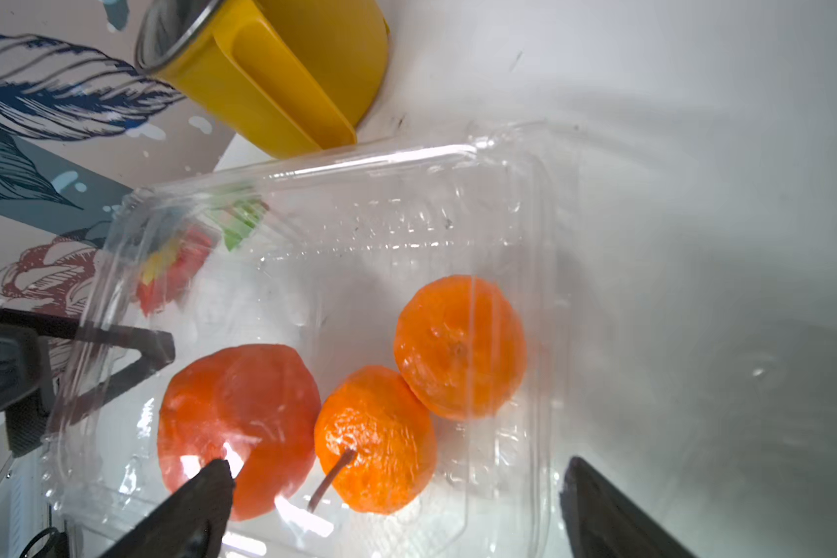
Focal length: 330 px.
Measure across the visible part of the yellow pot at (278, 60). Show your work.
Physical size ≈ 16.0 cm
Edges: (154, 75), (383, 75)
Size in the image = 383 − 154 = 229 px
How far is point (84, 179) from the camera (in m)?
0.390
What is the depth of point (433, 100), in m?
0.247
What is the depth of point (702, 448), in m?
0.125
